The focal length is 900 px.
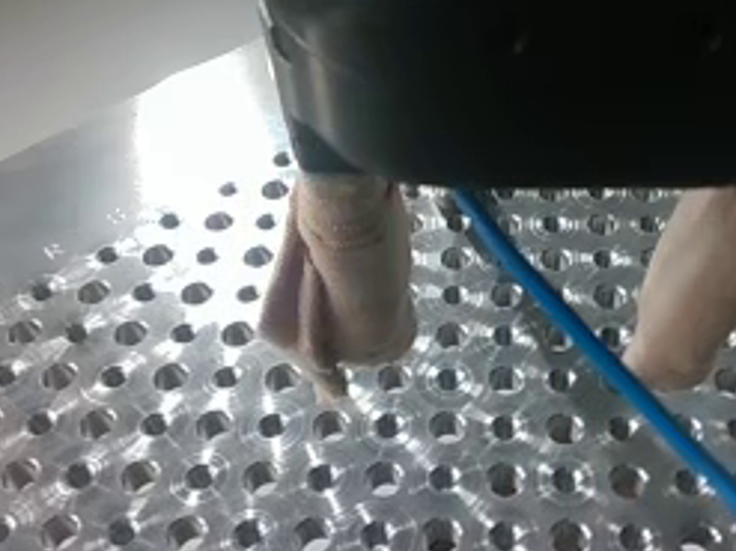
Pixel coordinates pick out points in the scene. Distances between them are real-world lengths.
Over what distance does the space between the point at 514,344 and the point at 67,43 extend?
8.44 inches

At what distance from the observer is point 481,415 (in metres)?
0.22

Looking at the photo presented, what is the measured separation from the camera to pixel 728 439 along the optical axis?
0.21m

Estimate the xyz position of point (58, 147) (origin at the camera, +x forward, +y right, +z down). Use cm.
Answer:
(30.2, -9.7, -4.1)

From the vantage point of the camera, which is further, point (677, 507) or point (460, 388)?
point (460, 388)

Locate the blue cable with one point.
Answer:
(645, 403)

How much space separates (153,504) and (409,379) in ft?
0.21

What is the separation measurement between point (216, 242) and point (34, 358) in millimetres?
56

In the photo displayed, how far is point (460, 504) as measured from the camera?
7.99 inches

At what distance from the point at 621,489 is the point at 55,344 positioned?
14.8 cm

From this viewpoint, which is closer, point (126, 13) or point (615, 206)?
point (615, 206)

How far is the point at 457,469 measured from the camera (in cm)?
20.9

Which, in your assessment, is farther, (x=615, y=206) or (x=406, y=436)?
(x=615, y=206)

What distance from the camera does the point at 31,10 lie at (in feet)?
1.20

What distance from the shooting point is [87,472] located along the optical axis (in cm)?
22.0

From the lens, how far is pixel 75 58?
1.121 ft

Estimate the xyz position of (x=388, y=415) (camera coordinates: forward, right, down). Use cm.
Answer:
(22.2, 0.5, 3.4)

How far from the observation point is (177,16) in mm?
357
